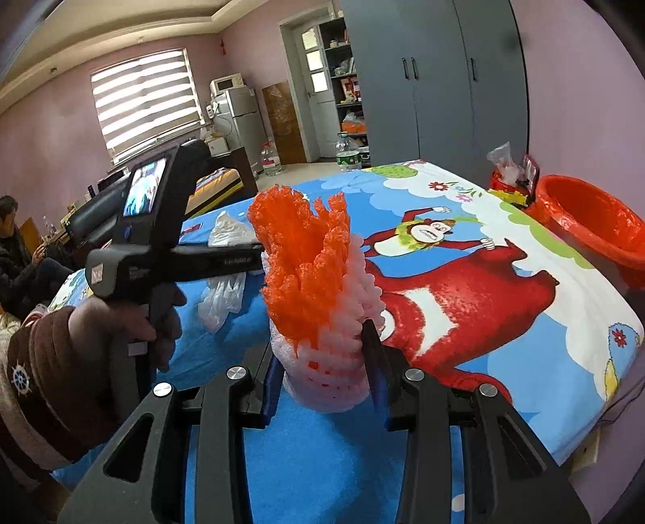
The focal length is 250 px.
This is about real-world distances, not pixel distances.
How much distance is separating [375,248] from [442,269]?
0.084 m

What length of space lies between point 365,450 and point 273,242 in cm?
13.2

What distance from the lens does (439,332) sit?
0.177 metres

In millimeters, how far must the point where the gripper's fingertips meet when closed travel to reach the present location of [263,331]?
107

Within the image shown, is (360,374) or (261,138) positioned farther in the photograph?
(261,138)

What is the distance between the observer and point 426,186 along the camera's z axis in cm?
39.9

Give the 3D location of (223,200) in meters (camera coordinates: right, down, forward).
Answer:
(-0.926, -0.592, 2.086)

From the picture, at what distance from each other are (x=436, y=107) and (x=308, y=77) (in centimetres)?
214.5

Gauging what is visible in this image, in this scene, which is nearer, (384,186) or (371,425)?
(371,425)

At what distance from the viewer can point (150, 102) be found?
206.7 centimetres

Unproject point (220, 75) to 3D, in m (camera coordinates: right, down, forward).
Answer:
(-1.581, -2.892, 2.691)

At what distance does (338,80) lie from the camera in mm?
2049

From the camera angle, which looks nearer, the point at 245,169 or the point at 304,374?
the point at 304,374

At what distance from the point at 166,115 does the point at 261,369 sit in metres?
3.658

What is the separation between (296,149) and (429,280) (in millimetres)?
3399

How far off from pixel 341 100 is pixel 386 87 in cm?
97.7

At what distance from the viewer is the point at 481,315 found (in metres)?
0.176

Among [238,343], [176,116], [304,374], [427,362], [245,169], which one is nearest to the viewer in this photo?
[304,374]

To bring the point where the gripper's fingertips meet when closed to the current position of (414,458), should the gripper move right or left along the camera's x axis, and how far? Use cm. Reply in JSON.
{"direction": "right", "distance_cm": 2.0}

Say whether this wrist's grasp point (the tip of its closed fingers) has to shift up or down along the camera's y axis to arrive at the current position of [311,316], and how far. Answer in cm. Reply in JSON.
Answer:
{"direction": "up", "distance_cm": 1.8}

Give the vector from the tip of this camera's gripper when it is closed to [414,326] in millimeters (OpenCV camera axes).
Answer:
(72, 13, 58)

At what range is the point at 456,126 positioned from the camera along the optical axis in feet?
4.297

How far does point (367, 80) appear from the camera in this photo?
1397 mm

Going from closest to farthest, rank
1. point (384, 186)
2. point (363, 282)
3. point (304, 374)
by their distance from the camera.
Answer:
point (304, 374) < point (363, 282) < point (384, 186)

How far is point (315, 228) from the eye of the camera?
0.341 ft

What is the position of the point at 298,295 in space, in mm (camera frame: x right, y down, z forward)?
(-9, 10, 87)

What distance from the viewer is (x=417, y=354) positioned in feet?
0.547
